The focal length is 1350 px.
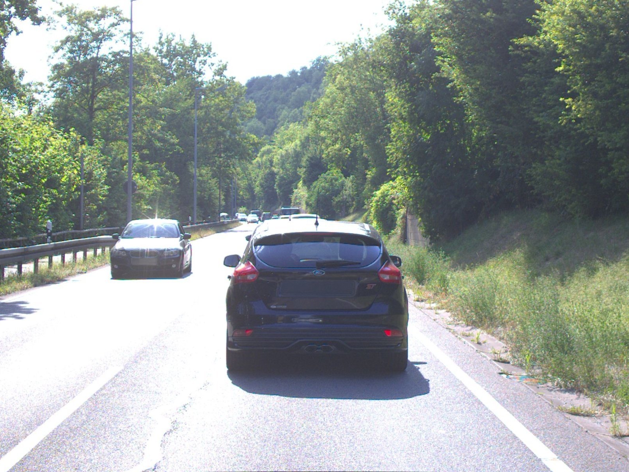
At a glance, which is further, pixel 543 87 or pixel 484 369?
pixel 543 87

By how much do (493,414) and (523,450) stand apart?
1605 millimetres

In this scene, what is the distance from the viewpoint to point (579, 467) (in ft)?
27.1

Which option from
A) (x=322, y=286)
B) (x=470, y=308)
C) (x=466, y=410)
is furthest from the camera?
(x=470, y=308)

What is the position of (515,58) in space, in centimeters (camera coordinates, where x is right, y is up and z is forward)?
(442, 386, 2957)

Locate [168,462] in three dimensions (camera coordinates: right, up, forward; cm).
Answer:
(-90, -138, 829)

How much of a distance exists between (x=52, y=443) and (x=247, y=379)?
3.71 metres

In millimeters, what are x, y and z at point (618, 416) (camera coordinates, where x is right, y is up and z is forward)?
(2255, -1333, 10019)

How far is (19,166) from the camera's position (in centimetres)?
4326

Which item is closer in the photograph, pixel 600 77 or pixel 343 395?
pixel 343 395

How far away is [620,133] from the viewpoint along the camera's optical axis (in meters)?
23.6

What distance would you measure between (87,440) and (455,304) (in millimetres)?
13384

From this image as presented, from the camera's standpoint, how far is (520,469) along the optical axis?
819 cm

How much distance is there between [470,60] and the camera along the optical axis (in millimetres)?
32381

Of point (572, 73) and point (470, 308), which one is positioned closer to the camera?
point (470, 308)

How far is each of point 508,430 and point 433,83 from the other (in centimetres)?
3070

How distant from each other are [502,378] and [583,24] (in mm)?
12833

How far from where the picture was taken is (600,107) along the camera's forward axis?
23244 millimetres

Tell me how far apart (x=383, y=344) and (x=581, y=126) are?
13.9 metres

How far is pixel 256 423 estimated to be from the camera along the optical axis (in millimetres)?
9855

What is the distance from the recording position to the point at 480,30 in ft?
100

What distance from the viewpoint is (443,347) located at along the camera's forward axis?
608 inches

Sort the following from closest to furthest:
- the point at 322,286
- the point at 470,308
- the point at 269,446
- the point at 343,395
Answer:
1. the point at 269,446
2. the point at 343,395
3. the point at 322,286
4. the point at 470,308
